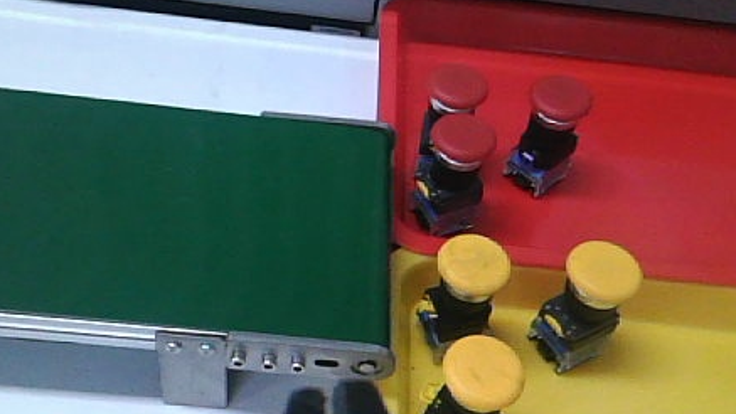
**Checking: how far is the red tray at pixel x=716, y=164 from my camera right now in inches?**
23 inches

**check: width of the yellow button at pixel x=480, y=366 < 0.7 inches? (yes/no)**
no

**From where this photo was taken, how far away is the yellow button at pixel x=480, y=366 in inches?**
15 inches

